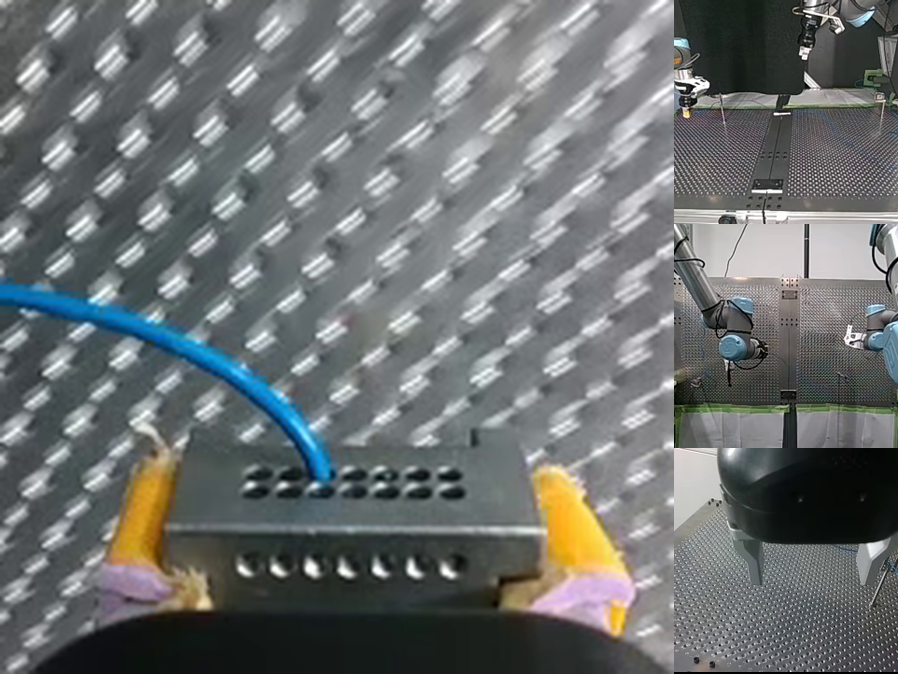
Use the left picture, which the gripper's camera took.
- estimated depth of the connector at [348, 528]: 11.9 centimeters
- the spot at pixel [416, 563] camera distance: 12.1 centimeters
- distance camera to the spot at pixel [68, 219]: 27.8 centimeters
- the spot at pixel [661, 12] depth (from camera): 24.2 centimeters
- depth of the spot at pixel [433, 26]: 24.7 centimeters
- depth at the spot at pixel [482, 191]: 26.6 centimeters
